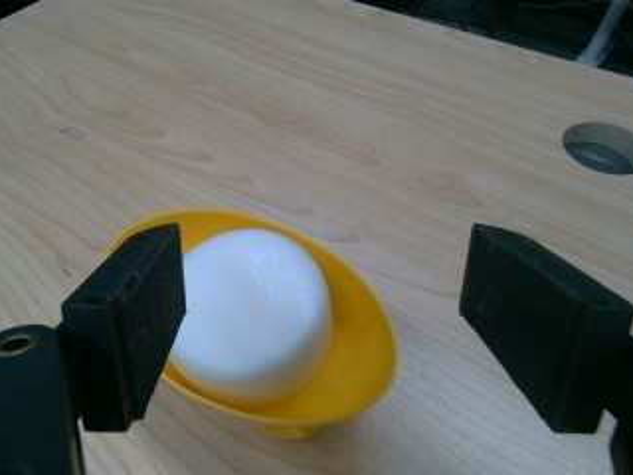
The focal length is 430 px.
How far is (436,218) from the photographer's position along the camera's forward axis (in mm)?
255

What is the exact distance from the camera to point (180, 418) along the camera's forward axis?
0.191 meters

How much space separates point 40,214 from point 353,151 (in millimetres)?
209

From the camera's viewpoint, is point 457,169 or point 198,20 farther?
point 198,20

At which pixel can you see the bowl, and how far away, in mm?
(359,343), 164 mm

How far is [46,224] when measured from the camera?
262 mm

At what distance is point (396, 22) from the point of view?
38.8 centimetres

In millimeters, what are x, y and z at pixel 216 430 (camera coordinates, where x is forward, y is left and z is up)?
(188, 44, -86)

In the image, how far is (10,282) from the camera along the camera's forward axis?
9.33 inches

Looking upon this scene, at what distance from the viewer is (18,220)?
26.5cm

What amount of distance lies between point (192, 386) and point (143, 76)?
0.300 metres

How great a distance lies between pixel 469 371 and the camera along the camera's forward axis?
20.1 cm

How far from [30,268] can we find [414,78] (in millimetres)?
298

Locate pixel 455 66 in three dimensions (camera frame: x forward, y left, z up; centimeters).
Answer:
(34.4, -10.9, 13.4)

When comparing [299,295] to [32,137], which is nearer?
[299,295]

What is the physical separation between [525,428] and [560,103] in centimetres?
23.2

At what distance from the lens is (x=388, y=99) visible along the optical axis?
32.3 cm

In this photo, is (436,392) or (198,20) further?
(198,20)
